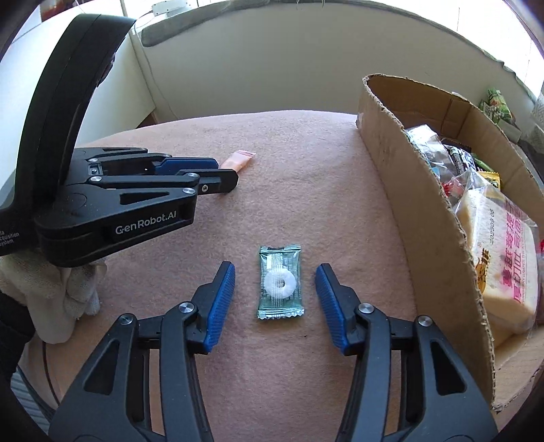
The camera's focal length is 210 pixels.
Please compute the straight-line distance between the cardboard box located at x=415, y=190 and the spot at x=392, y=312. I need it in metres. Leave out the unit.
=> 0.071
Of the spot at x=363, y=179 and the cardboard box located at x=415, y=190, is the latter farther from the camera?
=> No
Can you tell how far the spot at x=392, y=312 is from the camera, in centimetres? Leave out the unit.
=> 10.0
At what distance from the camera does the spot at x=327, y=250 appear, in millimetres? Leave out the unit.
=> 129
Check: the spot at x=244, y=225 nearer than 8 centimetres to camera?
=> No
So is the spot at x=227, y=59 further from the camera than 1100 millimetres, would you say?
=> No
